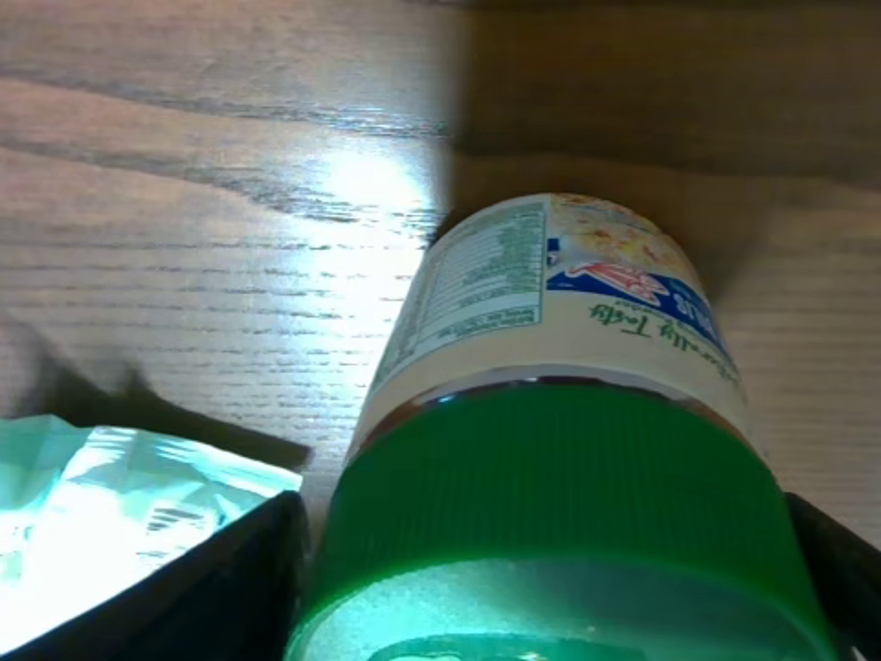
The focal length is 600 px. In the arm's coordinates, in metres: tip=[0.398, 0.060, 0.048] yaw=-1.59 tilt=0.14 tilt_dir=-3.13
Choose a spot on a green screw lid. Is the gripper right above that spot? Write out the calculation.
Green screw lid: pixel (558, 513)
Where the gripper would land: (530, 339)
Gap right in the image ≈ 0.002 m
Gap up in the image ≈ 0.034 m (as if seen from straight overhead; perspective puts the point's pixel below the landing spot)
Image right, in the arm's axes = (cos(yaw), sin(yaw)) = (cos(-1.59), sin(-1.59)) = (-0.019, -1.000)
Image up, in the arm's axes = (-sin(yaw), cos(yaw)) = (1.000, -0.019)
Move = gap right × image right + gap up × image up = 0.002 × (-0.019, -1.000) + 0.034 × (1.000, -0.019) = (0.034, -0.003) m
Goal = tip + move = (0.398, 0.060) + (0.034, -0.003) = (0.432, 0.057) m
Distance to move = √(0.034² + (-0.003)²) = 0.034 m
Lined up (within 0.02 m)? 0.034 ≥ 0.02, so no
